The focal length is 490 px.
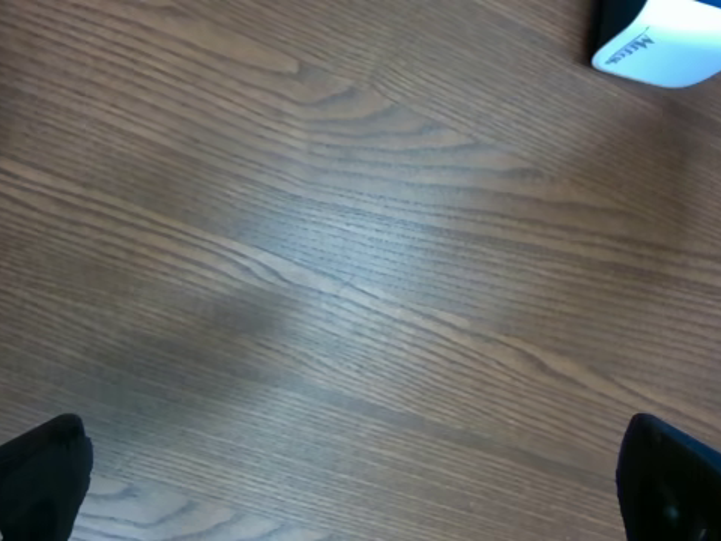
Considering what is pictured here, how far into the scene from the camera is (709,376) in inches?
15.57

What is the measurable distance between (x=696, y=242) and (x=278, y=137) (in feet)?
1.074

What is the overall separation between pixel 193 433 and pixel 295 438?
0.064m

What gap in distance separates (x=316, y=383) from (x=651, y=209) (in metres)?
0.282

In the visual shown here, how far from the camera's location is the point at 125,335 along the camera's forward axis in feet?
0.937

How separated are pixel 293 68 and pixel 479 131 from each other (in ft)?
0.437

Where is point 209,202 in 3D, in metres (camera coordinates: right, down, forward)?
(-0.094, -0.042, 0.297)

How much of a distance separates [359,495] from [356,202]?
0.194 m

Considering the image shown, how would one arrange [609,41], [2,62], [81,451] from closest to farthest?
[81,451] < [2,62] < [609,41]

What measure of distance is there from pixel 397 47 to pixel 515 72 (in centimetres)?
8.8

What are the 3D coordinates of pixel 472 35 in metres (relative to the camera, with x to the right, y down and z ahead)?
(0.076, -0.162, 0.340)

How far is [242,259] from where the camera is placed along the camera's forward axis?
30.2 cm

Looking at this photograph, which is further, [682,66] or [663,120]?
[663,120]

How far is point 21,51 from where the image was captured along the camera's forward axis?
0.268 m

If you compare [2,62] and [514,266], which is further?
[514,266]

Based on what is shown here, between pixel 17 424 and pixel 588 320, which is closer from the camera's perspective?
pixel 17 424

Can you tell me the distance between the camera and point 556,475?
36.2 cm

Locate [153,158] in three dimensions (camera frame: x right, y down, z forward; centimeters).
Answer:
(-12.6, -6.8, 28.8)

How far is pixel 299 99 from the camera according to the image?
0.310 meters

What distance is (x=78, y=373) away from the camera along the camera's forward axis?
0.279 meters

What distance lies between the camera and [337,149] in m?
0.317

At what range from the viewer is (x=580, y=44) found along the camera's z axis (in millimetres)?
361

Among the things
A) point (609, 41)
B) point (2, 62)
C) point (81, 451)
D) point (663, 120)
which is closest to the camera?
point (81, 451)
